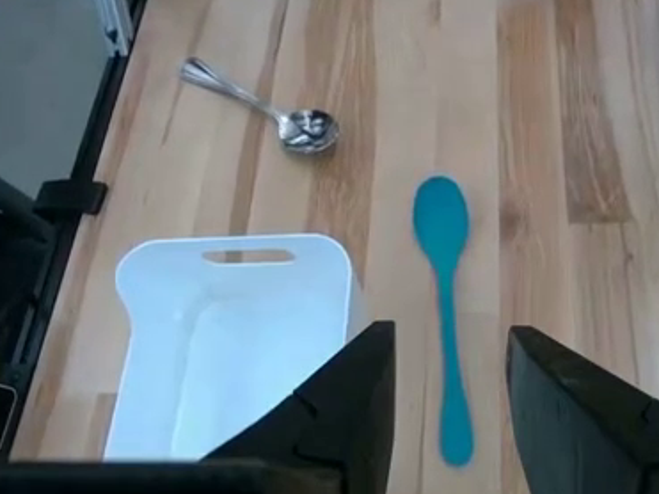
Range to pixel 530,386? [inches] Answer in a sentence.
Measured from the camera, pixel 530,386 is 3.4 inches away.
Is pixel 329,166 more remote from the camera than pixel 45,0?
no
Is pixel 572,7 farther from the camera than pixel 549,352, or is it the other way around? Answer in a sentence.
Of pixel 572,7 and pixel 549,352, the one with the larger depth is pixel 572,7.
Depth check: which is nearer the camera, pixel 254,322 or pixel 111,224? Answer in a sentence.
Weighing pixel 254,322 against pixel 111,224 for camera distance, the nearer is pixel 254,322.
